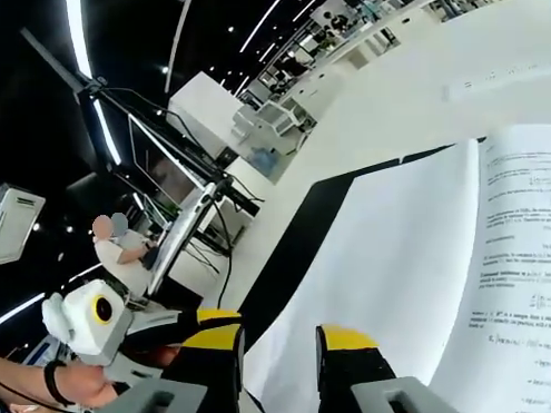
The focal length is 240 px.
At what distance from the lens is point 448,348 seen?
0.093 metres

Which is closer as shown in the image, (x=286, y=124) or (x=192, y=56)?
(x=286, y=124)

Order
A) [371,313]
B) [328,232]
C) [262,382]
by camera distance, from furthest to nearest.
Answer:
[328,232] > [262,382] > [371,313]

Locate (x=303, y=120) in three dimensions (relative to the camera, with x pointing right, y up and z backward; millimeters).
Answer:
(377, 1177, -3057)

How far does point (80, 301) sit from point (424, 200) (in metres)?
0.332

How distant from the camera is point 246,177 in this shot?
2044 millimetres

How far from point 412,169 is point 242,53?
570.6cm

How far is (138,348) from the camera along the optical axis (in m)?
0.182

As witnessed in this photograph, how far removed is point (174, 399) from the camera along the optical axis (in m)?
0.042

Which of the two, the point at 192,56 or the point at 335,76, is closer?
the point at 335,76

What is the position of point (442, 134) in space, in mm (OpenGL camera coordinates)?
(207, 95, -230)

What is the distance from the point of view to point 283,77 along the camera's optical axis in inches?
181.02

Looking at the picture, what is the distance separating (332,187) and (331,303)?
20.9 centimetres

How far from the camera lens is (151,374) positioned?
0.144m

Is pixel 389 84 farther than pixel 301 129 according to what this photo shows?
No

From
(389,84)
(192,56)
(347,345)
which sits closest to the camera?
(347,345)

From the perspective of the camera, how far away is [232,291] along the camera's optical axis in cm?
41.1

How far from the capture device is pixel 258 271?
38.2 centimetres

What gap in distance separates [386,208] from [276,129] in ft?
10.803

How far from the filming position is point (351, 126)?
48.8 cm

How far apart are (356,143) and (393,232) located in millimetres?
251

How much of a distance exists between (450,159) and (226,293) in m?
0.420

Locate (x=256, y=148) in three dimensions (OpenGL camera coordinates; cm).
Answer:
(-33.7, 104.5, -413.9)
